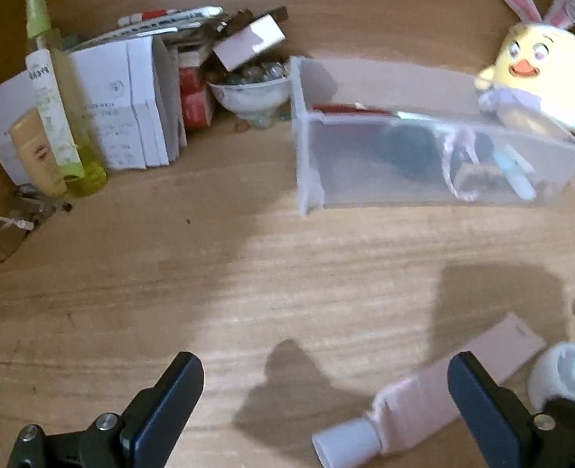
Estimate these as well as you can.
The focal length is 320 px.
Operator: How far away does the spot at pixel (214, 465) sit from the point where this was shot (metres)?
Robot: Approximately 0.114 metres
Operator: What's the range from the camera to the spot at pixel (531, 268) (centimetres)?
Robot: Approximately 18.2 centimetres
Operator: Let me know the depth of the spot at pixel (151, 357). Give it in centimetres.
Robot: Approximately 15.6 centimetres
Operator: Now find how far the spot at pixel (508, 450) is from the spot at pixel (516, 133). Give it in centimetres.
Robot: Approximately 21.4 centimetres
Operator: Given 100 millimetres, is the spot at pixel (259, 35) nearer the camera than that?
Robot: No
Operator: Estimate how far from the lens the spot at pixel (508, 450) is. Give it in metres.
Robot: Approximately 0.050 metres
